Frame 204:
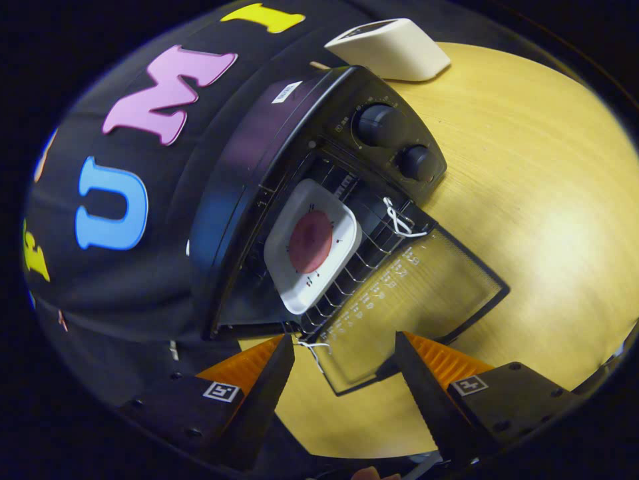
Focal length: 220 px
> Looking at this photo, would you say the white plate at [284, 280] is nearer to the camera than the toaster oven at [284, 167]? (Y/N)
N
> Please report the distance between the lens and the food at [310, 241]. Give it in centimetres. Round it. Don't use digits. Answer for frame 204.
Twenty-five centimetres
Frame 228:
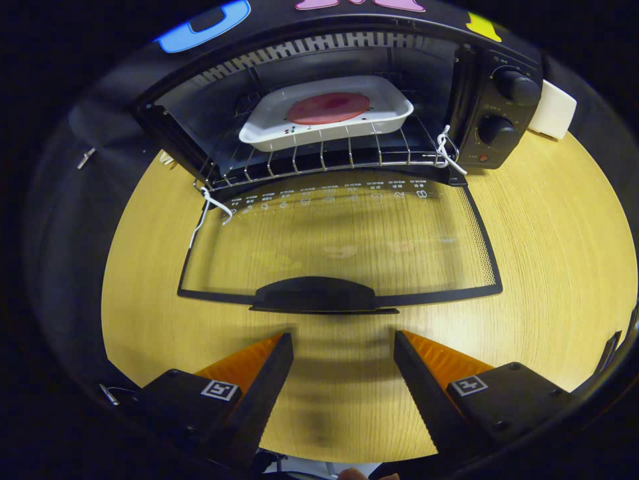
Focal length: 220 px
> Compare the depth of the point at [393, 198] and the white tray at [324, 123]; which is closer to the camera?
The white tray at [324, 123]
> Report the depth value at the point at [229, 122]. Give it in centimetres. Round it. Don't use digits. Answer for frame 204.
Fifty-one centimetres
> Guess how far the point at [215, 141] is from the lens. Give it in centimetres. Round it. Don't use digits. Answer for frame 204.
Fifty-three centimetres
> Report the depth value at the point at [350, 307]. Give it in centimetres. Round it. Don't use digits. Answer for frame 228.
Sixteen centimetres
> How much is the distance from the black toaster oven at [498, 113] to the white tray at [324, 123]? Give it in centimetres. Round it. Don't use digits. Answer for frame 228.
Fifteen centimetres
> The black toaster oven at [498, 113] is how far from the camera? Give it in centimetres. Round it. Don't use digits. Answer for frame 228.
Ten centimetres
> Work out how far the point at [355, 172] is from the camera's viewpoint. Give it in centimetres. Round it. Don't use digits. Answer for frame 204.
Sixteen centimetres
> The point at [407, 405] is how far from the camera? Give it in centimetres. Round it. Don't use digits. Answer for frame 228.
Twelve centimetres
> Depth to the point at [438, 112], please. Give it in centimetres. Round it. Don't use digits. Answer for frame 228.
Fourteen centimetres
